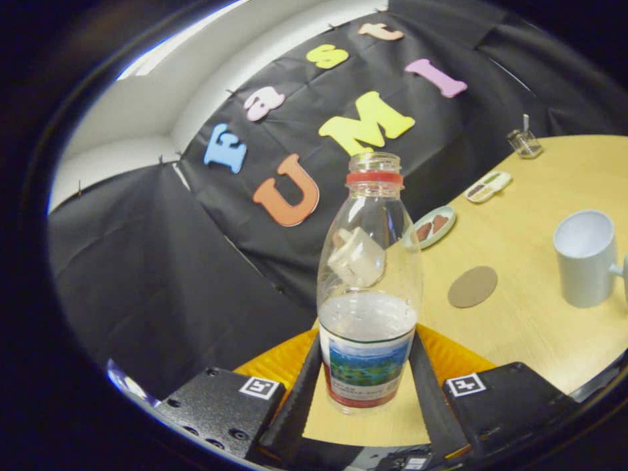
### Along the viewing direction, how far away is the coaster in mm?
290 mm.

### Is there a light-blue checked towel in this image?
No.

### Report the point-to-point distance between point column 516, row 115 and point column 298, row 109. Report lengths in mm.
1025 mm.

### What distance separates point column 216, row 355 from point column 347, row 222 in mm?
983 mm.

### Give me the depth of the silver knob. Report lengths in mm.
This image doesn't seem to have a silver knob in it.

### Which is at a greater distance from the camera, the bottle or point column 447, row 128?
Point column 447, row 128.

